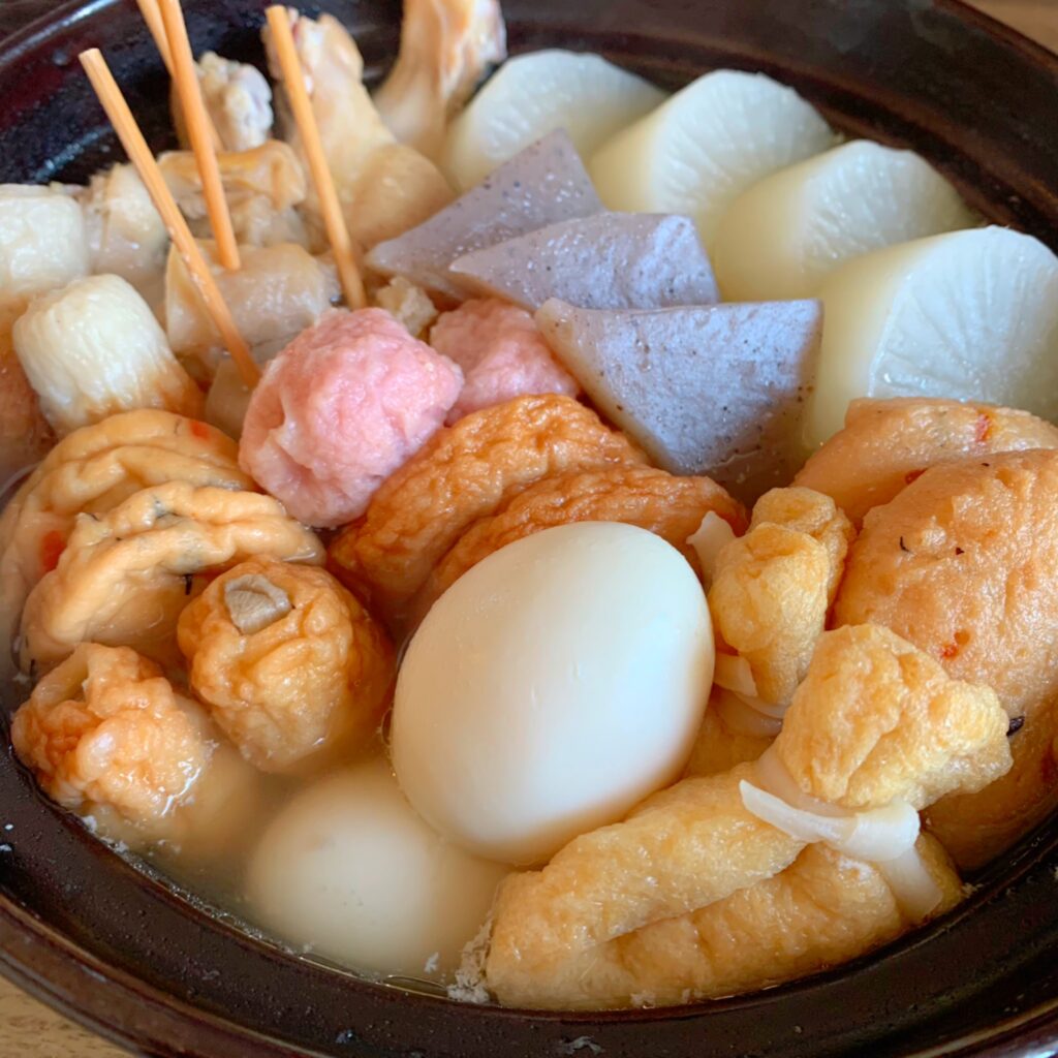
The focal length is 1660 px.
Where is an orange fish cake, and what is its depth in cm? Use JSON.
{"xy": [590, 504], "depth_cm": 31.5}
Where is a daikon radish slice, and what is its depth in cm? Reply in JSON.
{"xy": [830, 218], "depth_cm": 37.1}
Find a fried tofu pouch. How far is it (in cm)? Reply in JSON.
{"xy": [732, 849], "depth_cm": 27.0}
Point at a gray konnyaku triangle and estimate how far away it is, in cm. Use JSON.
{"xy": [699, 383], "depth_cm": 34.1}
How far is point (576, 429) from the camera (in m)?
0.328
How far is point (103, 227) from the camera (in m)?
0.373
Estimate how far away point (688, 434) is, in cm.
34.4
